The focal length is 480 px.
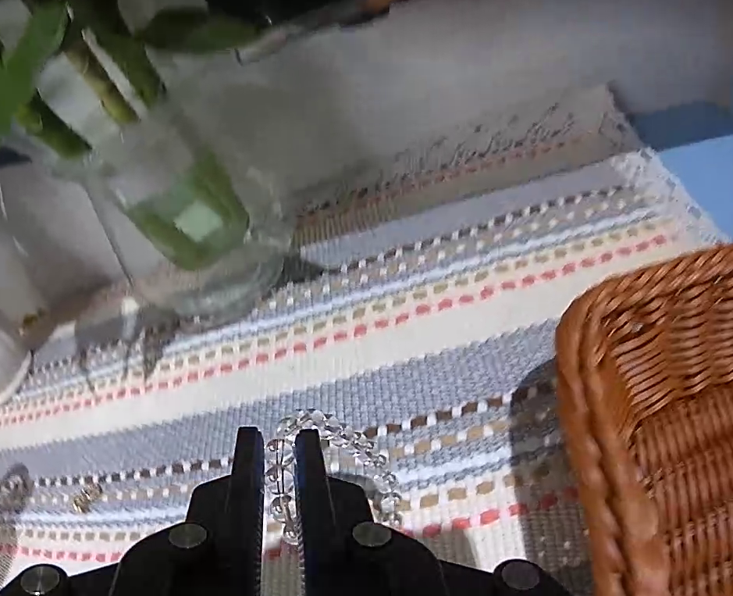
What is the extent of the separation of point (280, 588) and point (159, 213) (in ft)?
0.738

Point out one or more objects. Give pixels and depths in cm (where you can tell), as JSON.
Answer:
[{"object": "clear bead bracelet", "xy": [359, 437]}, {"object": "brown wicker basket", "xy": [585, 394], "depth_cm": 14.4}]

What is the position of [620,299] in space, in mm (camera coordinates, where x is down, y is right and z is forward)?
(0, 96, 162)

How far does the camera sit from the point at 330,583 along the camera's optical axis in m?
0.071

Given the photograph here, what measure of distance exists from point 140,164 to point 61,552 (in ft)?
0.816

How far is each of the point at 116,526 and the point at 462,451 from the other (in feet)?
0.666

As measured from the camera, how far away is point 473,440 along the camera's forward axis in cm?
21.5

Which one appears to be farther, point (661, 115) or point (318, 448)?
point (661, 115)

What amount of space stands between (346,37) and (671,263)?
249 millimetres

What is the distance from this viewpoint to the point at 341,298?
306 millimetres

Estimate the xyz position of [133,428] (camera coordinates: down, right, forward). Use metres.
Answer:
(0.088, -0.153, 0.285)

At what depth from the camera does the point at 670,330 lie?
0.553 ft

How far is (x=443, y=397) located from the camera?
236mm

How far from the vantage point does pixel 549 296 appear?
0.839ft

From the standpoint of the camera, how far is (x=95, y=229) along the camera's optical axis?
380 millimetres

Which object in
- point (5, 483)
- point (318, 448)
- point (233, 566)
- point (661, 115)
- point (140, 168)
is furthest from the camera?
point (661, 115)

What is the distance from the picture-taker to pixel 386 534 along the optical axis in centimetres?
8.0

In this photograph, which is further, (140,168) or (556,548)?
(140,168)
